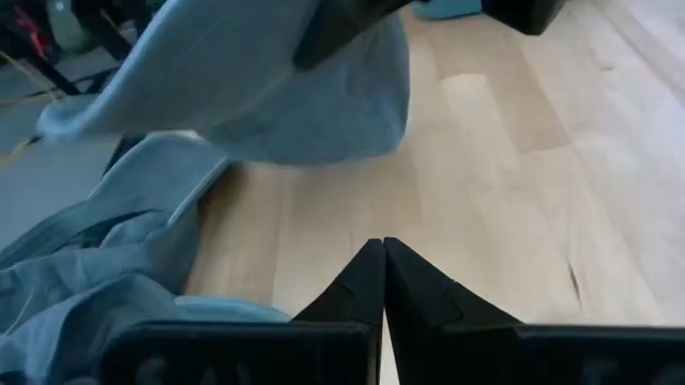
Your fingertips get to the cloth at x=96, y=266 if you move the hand 8.8 in to the left, 4.0 in down and 6.2 in forward.
